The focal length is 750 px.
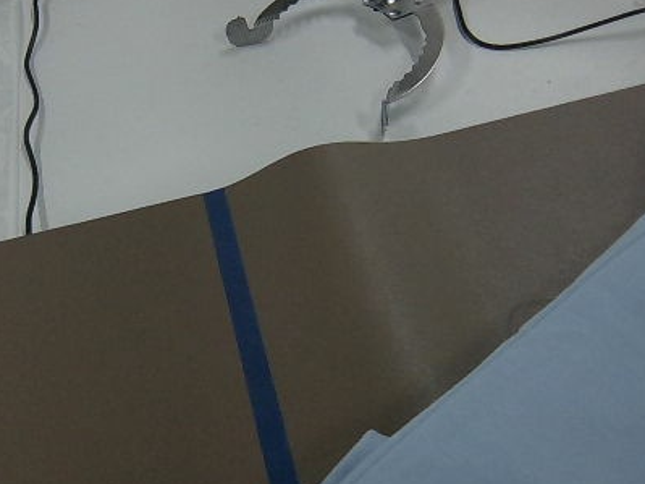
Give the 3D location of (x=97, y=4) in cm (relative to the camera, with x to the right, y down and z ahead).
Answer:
(-18.3, -19.3, 61.5)

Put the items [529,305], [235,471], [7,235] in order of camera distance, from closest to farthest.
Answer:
1. [235,471]
2. [529,305]
3. [7,235]

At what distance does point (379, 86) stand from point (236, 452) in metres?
0.334

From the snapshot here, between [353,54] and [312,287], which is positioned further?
[353,54]

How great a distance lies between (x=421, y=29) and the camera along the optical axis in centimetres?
55.9

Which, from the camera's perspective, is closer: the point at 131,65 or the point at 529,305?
the point at 529,305

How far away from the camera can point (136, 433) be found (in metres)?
0.269

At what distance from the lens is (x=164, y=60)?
0.567 m

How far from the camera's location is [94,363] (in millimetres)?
288

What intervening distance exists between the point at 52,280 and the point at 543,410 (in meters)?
0.203

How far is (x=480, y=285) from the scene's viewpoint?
0.301 metres

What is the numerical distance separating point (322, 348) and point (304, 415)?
2.8 cm

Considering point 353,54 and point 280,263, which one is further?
point 353,54

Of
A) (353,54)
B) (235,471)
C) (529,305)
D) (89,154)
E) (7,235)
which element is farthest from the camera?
(353,54)

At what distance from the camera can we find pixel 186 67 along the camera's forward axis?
56.1 centimetres

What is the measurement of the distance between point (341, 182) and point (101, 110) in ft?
0.894

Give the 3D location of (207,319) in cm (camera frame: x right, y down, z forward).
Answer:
(-4.6, 3.1, 29.9)

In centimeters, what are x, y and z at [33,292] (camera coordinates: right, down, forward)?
(-12.4, 2.1, 31.2)

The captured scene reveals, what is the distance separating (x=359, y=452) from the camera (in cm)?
24.8

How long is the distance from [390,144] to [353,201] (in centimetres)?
3.7

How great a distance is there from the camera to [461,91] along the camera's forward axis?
20.90 inches

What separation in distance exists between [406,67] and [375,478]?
364mm

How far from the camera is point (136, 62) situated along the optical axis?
56.8 centimetres
